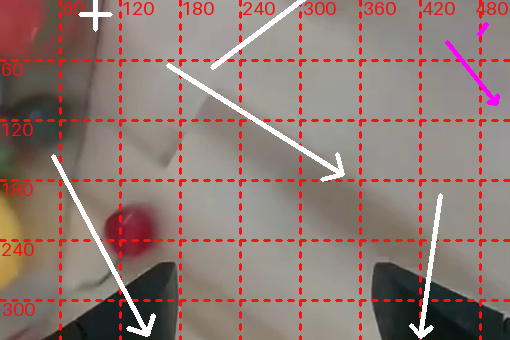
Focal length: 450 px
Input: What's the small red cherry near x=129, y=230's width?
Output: 23mm.
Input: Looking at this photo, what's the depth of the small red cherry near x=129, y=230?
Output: 193mm.
